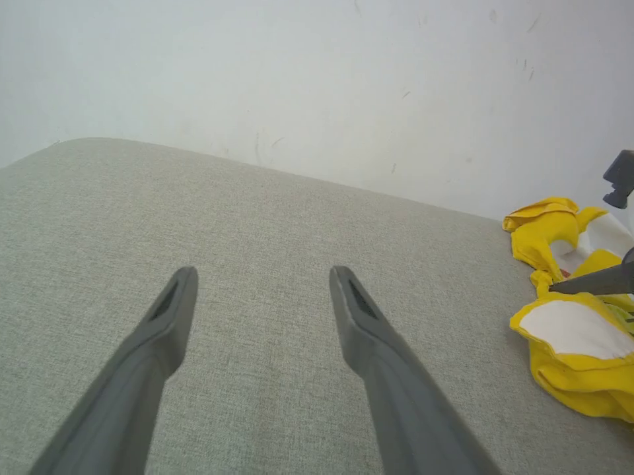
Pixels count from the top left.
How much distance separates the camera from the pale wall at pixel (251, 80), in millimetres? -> 549 mm.
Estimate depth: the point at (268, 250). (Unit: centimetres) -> 29.0 cm.
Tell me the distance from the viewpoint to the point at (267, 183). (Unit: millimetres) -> 414 mm.
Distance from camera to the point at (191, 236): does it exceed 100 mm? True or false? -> True.
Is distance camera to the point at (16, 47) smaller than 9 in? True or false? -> False.
